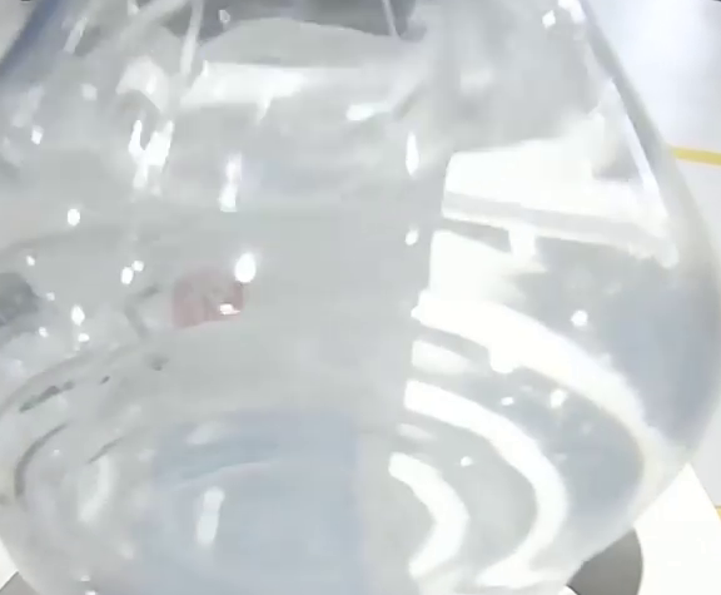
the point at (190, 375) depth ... 54 millimetres
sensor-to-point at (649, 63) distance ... 2764 millimetres
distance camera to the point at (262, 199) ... 55 millimetres
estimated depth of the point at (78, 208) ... 56 millimetres
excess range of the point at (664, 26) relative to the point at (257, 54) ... 3118 millimetres
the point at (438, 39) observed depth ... 60 millimetres
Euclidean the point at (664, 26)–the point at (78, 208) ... 3626 millimetres
